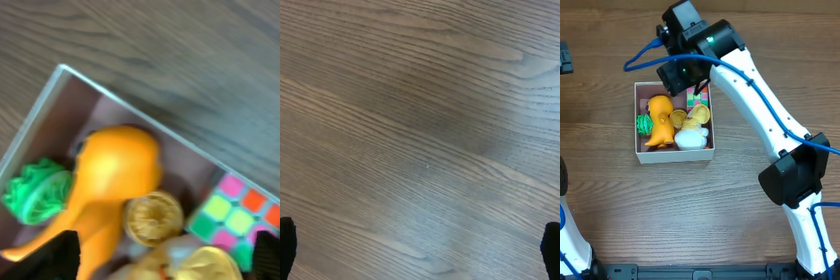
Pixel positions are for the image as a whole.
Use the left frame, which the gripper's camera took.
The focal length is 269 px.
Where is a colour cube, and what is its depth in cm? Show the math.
Position in the image: (239, 216)
Opposite edges: (219, 246), (259, 191)
Size in the image = √((259 − 219)² + (246 − 191)²) = 68 px
True size ≈ 5.0 cm
Depth = focal length × true size / size in the image = 269 × 5.0 / 68 = 19.8 cm
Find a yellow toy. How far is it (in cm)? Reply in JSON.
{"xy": [201, 271], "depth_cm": 19.0}
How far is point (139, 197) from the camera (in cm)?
23.3
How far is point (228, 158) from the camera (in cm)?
25.2
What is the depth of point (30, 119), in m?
0.175
